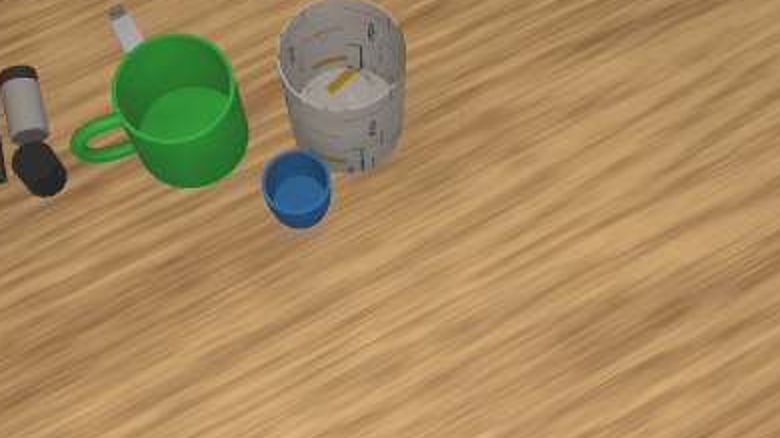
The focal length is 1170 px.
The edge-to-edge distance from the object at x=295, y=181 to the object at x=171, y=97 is 0.029 metres.
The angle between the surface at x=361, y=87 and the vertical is 90°.
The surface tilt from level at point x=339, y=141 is 89°.
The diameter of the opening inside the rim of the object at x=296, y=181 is 0.040 metres.
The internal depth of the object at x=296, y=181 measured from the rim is 0.035 metres.
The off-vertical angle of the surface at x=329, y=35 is 0°.
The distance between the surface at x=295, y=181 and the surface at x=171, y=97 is 0.109 metres.
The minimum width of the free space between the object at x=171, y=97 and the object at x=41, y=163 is 0.015 metres.
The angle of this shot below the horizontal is 71°.
